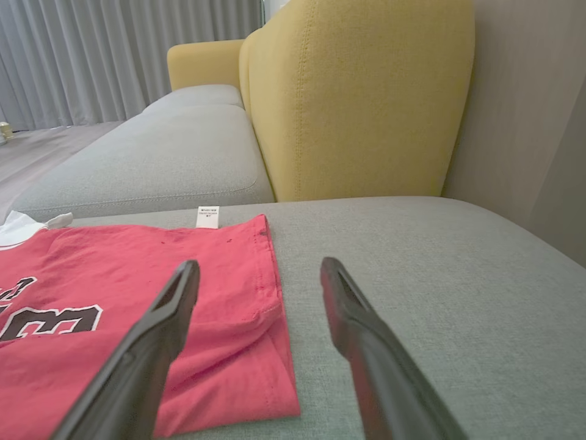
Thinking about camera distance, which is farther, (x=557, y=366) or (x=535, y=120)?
(x=535, y=120)

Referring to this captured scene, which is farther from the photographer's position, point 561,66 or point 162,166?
point 162,166

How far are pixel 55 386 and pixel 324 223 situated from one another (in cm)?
30.0

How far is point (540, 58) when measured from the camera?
17.11 inches

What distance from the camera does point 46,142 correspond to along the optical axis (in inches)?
99.81

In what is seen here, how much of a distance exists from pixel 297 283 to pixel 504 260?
210mm

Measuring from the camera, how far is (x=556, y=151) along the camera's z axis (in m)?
0.427

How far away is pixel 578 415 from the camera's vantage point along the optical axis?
0.177m

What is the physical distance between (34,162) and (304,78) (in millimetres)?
2417

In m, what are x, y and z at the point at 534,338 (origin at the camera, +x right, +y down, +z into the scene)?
(0.174, 0.086, 0.227)

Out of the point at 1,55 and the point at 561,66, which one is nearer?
the point at 561,66

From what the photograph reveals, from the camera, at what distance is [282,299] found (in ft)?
0.809

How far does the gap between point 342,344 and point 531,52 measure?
538 millimetres

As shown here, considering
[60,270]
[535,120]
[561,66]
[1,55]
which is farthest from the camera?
[1,55]

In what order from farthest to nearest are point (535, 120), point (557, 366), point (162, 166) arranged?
point (162, 166) → point (535, 120) → point (557, 366)

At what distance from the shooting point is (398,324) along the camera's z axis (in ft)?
0.754

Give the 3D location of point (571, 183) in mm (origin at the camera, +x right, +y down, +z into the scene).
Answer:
(382, -49, 452)

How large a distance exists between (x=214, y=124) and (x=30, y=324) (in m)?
0.872

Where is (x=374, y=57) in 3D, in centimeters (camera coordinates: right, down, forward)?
(11.7, -23.7, 47.2)

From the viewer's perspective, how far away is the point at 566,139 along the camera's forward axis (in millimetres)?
419

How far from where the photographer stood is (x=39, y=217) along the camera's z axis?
524 mm

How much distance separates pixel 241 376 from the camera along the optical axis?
0.573ft

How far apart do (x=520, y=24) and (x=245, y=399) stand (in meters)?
0.582
